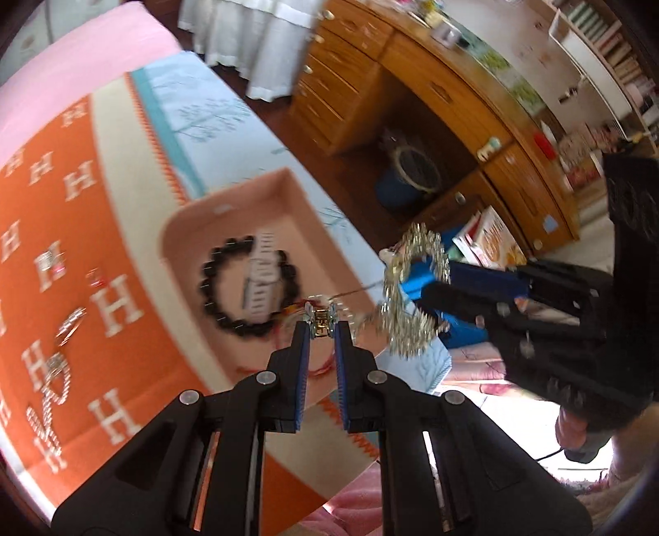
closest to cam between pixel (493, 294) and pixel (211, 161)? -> pixel (493, 294)
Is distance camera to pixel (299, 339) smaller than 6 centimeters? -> no
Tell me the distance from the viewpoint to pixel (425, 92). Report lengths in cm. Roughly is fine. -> approximately 64 centimeters
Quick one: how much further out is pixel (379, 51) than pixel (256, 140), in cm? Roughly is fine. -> approximately 37 centimeters
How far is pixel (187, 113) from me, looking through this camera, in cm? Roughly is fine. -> approximately 26 centimeters
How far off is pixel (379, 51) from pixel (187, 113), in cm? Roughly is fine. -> approximately 76 centimeters
